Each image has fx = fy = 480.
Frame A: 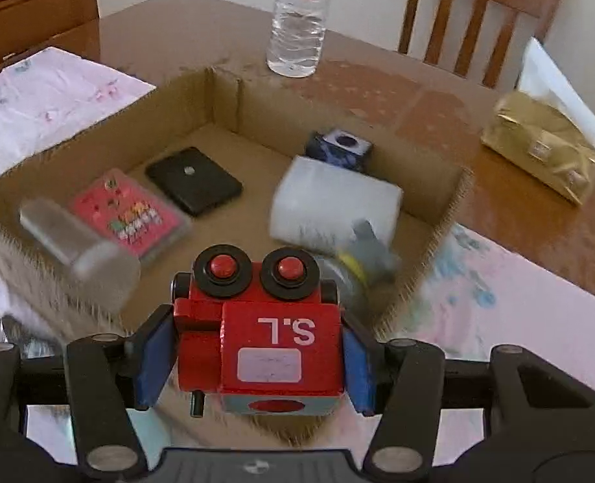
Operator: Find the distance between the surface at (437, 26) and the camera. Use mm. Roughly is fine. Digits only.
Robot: 1102
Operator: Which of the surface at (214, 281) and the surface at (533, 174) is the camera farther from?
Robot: surface at (533, 174)
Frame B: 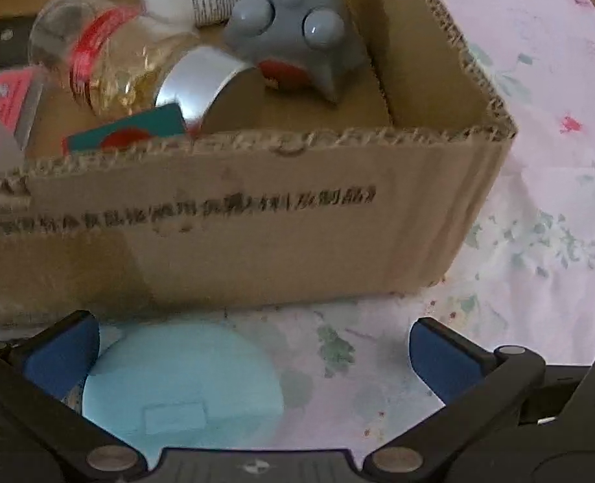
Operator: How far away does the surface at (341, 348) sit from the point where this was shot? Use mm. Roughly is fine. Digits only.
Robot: 155
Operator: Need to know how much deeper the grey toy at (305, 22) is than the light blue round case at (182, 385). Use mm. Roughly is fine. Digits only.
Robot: 41
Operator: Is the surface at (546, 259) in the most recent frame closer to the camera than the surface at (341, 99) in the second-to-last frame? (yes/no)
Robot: yes
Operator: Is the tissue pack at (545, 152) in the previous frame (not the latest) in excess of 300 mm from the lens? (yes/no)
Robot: yes
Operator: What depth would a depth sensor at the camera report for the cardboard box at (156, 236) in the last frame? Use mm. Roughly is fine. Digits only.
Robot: 112
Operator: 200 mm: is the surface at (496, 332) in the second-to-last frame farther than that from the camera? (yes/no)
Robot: yes
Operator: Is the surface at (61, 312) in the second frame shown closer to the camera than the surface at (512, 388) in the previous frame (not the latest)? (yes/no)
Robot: no
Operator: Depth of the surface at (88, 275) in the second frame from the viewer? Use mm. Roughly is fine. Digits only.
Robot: 124
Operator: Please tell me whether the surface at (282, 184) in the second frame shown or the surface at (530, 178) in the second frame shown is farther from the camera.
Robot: surface at (530, 178) in the second frame shown
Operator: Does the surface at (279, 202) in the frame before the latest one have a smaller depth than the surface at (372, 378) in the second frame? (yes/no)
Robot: no
